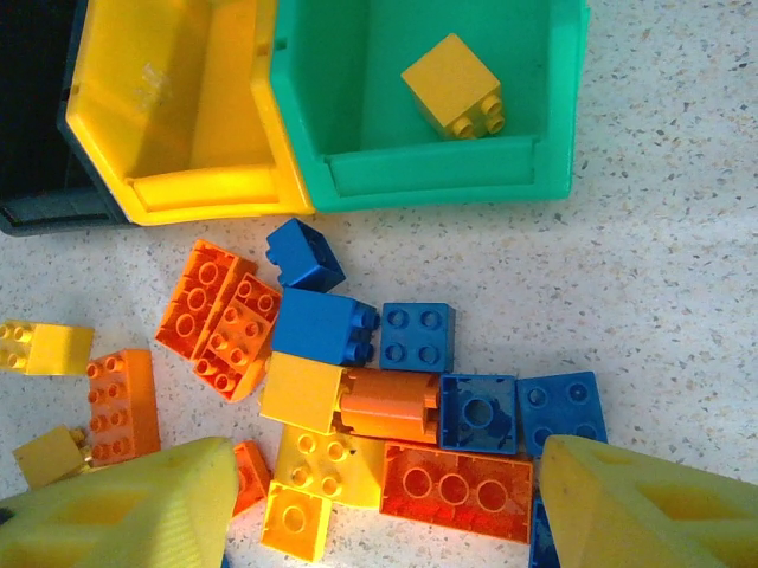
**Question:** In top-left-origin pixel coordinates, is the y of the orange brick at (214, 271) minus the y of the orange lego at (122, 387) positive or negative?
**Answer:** negative

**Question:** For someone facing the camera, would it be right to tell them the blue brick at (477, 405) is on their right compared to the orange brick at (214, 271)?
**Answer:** no

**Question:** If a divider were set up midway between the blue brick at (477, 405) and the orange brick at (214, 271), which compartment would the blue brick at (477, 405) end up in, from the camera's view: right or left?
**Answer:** right

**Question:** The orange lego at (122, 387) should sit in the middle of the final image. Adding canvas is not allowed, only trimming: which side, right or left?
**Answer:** right

